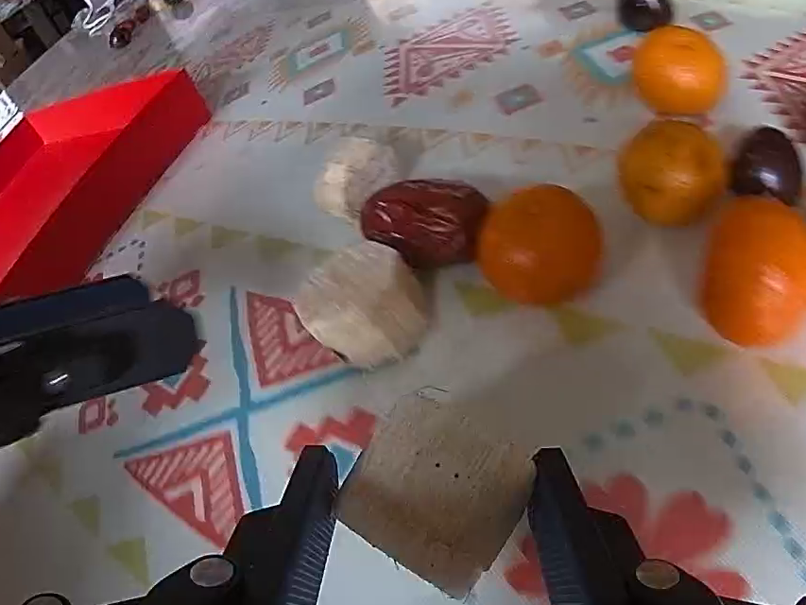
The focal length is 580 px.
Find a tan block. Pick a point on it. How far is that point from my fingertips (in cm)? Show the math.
Where the fingertips would meet: pixel (430, 471), depth ~ 12.9 cm
Tan block: pixel (436, 494), depth ~ 10.7 cm
Forward = object depth - fingertip depth = 10.7 - 12.9 = -2.2 cm
Right of the fingertips ~ 0.1 cm
Down from the fingertips ~ -0.2 cm
Total distance = sqrt(forward**2 + right**2 + down**2) = sqrt((-2.2)**2 + 0.1**2 + (-0.2)**2) = 2.2 cm
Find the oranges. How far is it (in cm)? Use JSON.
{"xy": [538, 243], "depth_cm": 14.5}
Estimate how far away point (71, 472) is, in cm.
18.0
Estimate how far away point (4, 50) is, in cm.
314.2
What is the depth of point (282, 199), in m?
0.24
